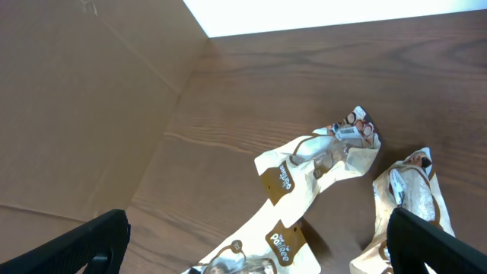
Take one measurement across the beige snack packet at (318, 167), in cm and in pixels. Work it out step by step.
True span: about 20.7 cm
Edges: (267, 194), (378, 138)
Span in the image = sqrt((378 - 267)^2 + (194 - 138)^2) = 124 px
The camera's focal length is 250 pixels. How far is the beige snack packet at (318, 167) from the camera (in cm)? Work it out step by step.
Distance from the camera = focal length * true span / span in the image = 250 * 20.7 / 124 = 41.7 cm
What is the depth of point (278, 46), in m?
0.64
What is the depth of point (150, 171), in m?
0.63
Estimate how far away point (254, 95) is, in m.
0.60
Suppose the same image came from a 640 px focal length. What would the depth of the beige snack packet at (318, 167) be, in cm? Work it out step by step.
Distance from the camera = focal length * true span / span in the image = 640 * 20.7 / 124 = 106.8 cm
